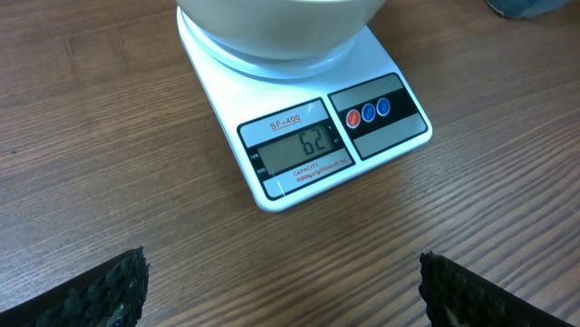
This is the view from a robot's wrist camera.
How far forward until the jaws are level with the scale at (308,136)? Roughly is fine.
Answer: 123 millimeters
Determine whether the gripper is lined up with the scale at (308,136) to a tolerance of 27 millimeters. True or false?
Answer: true
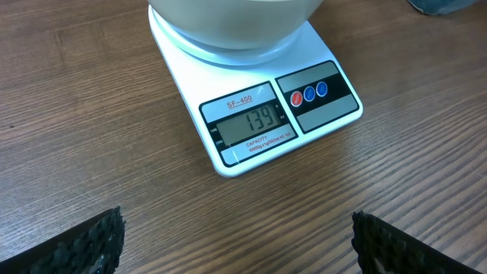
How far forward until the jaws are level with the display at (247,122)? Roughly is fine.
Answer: 114 millimeters
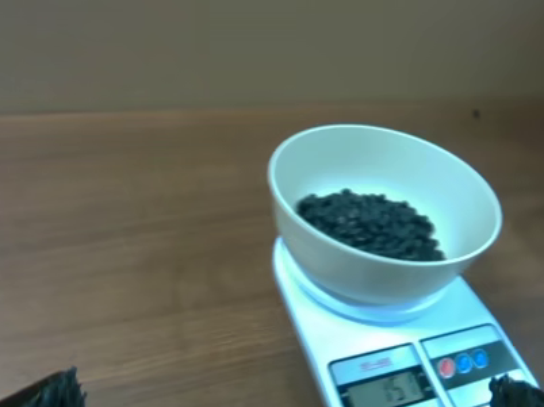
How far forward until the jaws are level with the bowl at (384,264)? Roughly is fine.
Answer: 152 millimeters
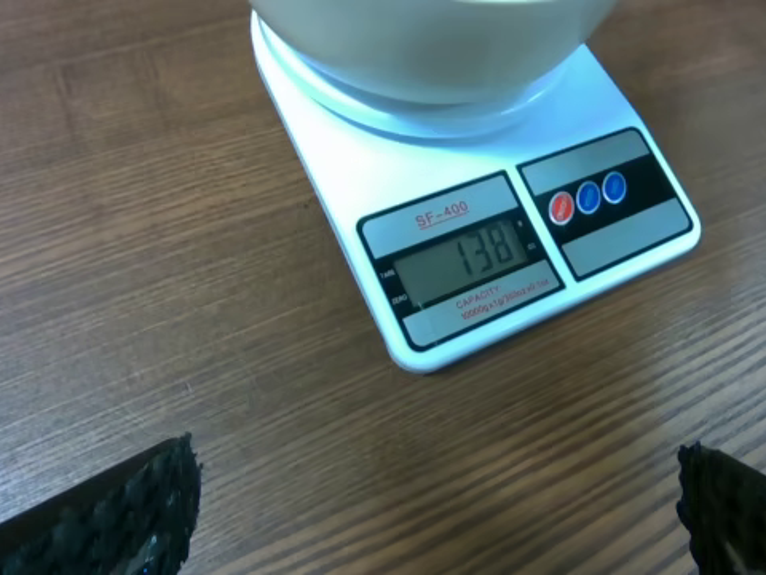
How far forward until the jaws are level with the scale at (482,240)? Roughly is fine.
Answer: 122 millimeters
